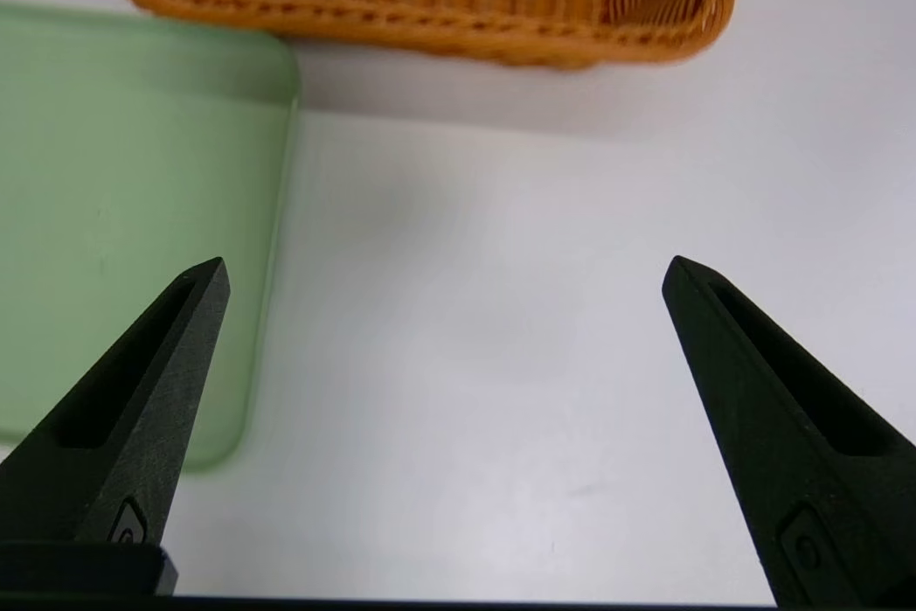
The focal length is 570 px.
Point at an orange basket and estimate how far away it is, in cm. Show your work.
Location: (559, 24)
Endpoints: (224, 24), (725, 24)
Apparent size = 725 - 224 = 501 px
Real size ≈ 23.3 cm
Depth = focal length × real size / apparent size = 570 × 23.3 / 501 = 26.5 cm
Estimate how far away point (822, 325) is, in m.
0.331
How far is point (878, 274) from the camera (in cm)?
33.3
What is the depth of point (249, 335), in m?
0.340
